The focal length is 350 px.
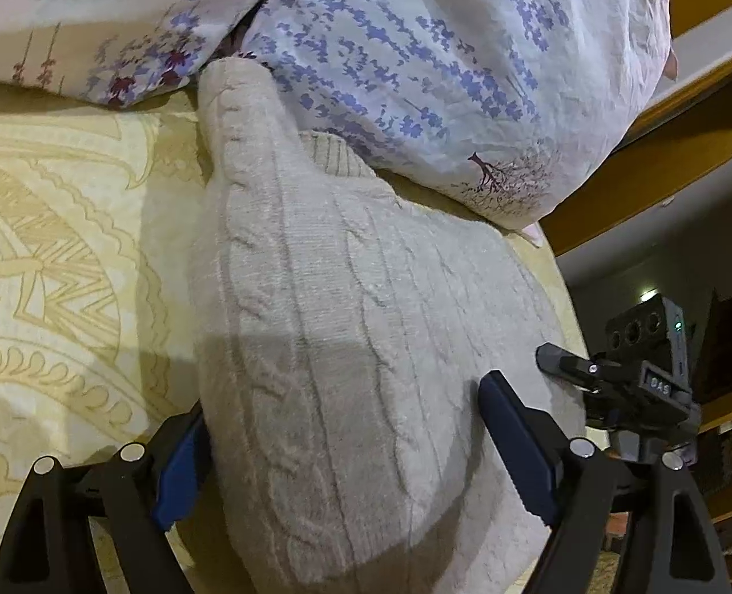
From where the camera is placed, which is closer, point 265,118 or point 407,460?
point 407,460

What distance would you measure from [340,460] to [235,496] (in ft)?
0.099

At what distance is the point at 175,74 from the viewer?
0.118 meters

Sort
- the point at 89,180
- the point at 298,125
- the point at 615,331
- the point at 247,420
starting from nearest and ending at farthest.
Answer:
the point at 247,420 → the point at 89,180 → the point at 298,125 → the point at 615,331

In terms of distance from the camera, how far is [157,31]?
0.092 metres

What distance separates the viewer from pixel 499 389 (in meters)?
0.111

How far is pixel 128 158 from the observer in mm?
114

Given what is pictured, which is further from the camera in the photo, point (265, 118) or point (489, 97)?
point (489, 97)

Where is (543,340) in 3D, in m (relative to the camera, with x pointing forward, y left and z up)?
(0.211, -0.117, -0.030)

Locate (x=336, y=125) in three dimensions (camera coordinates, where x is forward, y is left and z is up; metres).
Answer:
(0.164, 0.015, 0.087)

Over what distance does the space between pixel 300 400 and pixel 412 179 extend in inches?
7.58

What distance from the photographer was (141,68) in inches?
4.16

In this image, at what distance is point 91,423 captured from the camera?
0.078 meters

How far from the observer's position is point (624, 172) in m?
1.273

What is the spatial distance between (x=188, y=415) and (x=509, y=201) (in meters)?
0.292

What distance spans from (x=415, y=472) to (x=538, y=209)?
1.025 feet

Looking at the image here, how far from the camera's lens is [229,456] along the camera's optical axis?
0.259 feet
